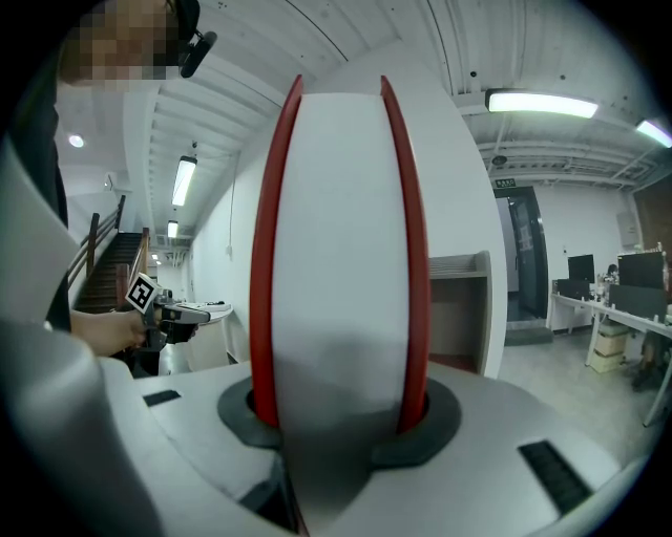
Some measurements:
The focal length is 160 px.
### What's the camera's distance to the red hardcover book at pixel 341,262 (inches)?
2.3 inches or so.

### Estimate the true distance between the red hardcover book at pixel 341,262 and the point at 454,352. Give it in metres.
They're about 0.598 metres apart.

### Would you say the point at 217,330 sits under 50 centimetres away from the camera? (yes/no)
no

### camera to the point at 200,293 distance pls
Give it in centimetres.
Roughly 254.8 centimetres.

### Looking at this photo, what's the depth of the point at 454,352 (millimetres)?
The camera is 425 millimetres from the point at 454,352.

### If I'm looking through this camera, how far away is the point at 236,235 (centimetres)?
I'd say 141.1 centimetres.

